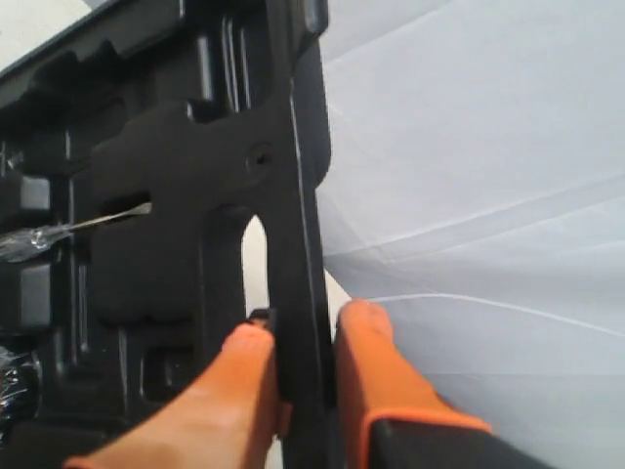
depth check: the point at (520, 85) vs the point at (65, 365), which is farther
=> point at (520, 85)
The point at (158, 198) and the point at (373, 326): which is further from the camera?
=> point at (158, 198)
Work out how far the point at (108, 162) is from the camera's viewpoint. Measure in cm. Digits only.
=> 16
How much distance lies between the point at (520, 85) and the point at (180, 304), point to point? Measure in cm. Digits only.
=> 35
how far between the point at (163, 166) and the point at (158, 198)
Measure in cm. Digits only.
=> 1
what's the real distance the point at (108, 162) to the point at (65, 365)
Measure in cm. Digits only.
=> 8
